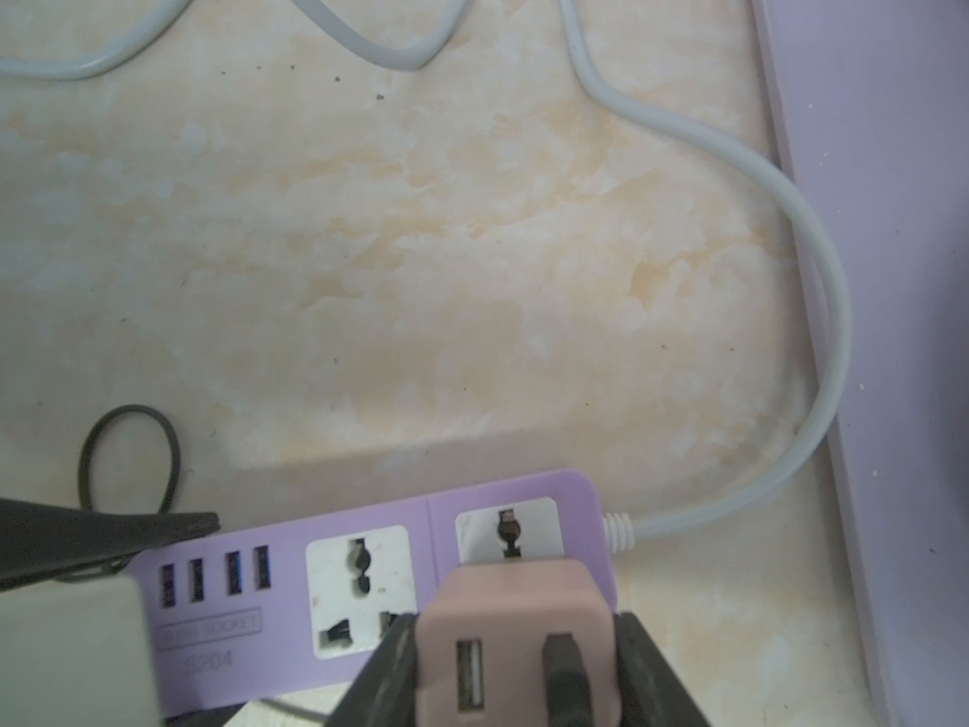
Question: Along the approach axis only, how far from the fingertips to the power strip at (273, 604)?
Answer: 1.5 cm

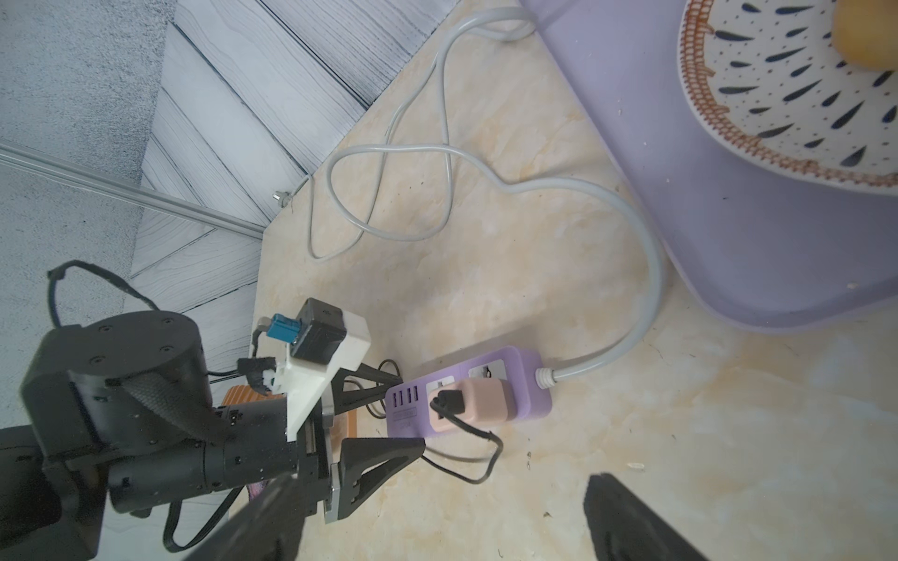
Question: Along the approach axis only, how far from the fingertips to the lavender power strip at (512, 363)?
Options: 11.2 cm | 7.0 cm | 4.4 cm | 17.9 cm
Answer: 11.2 cm

